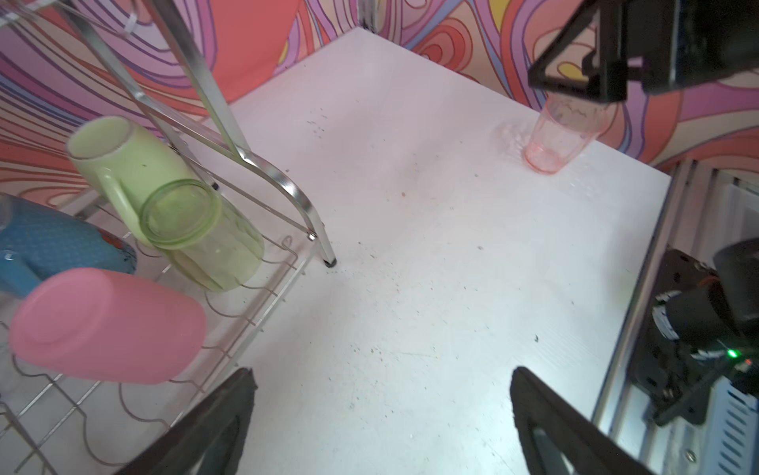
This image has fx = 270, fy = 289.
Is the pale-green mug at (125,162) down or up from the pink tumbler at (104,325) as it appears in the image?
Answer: up
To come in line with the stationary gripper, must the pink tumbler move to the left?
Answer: nope
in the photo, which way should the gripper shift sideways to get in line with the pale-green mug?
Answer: left
